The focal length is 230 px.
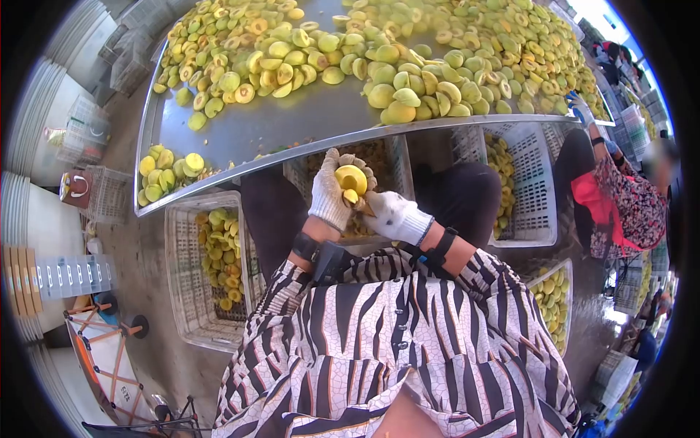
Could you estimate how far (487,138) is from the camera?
0.828 m

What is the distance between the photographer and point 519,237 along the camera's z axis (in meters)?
0.772

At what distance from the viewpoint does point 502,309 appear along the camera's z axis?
0.253 metres

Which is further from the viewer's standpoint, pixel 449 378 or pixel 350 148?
pixel 350 148

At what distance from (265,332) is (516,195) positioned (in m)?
1.092

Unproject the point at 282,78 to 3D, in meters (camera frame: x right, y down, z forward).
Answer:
(-0.150, -0.355, 0.464)

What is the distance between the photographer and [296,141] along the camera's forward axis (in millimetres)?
491

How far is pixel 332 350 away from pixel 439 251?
0.234m

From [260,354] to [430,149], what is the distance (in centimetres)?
91.5

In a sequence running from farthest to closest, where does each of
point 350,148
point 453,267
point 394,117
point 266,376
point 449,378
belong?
point 350,148
point 394,117
point 453,267
point 266,376
point 449,378

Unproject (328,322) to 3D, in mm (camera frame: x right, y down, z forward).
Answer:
(-18, 131, 268)

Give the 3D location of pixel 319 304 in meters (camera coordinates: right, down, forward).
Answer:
(-0.031, 0.116, 0.296)

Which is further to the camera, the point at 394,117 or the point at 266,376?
the point at 394,117

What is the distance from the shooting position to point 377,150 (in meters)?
0.813

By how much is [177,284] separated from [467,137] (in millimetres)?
1230

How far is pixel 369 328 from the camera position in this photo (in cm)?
24.6

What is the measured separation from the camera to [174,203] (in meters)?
0.648

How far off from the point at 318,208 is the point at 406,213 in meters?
0.148

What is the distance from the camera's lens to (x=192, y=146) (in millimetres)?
517

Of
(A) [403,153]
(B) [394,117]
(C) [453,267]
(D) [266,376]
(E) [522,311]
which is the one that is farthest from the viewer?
(A) [403,153]

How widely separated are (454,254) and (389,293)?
124 mm

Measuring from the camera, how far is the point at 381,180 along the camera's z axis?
0.799m

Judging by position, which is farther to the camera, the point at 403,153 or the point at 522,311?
the point at 403,153
